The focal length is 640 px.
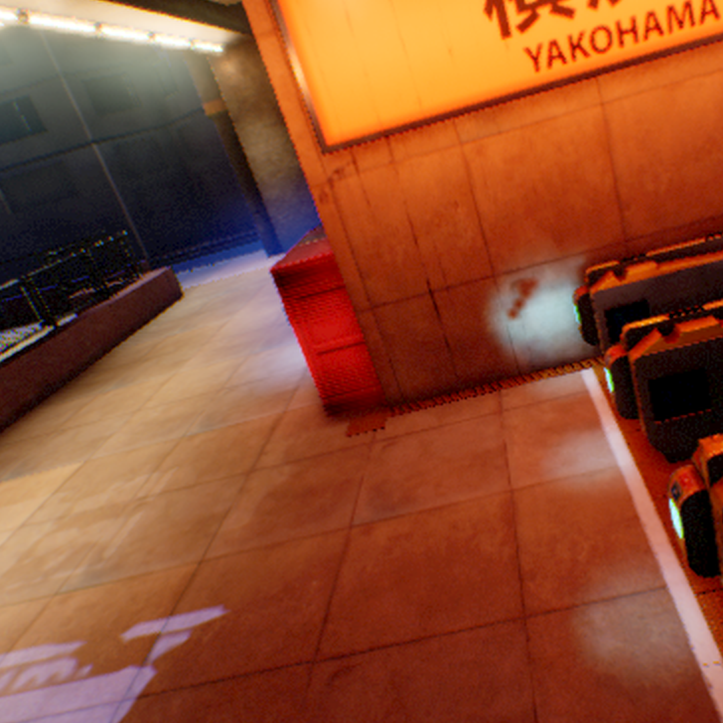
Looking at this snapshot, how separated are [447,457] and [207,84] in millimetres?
17314

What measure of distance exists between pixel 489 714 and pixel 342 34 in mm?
5931

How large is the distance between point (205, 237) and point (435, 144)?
30.9 metres

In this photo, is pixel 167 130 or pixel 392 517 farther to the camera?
pixel 167 130

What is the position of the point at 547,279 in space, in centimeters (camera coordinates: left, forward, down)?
(-216, 707, -96)

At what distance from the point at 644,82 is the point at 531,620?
5.30 meters

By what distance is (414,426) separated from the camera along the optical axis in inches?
290

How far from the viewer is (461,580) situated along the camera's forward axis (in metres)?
4.78

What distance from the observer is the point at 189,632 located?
5455 millimetres

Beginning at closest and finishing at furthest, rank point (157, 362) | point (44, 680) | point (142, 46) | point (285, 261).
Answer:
1. point (44, 680)
2. point (285, 261)
3. point (157, 362)
4. point (142, 46)

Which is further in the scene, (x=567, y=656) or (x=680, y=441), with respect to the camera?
(x=680, y=441)

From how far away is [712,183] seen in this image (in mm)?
6351

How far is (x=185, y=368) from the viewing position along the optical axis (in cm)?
1275

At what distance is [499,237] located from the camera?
697cm

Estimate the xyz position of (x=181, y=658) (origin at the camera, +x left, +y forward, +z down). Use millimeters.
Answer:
(1321, 5205, 2274)

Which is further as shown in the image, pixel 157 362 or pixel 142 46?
pixel 142 46

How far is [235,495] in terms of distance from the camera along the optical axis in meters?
7.35

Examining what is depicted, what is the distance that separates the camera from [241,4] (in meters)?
18.6

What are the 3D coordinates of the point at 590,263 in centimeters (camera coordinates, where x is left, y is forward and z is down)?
(-264, 691, -113)

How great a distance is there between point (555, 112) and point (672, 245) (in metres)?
1.99

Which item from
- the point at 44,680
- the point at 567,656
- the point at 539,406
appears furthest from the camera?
the point at 539,406

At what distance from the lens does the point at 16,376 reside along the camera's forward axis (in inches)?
524

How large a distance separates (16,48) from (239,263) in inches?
691
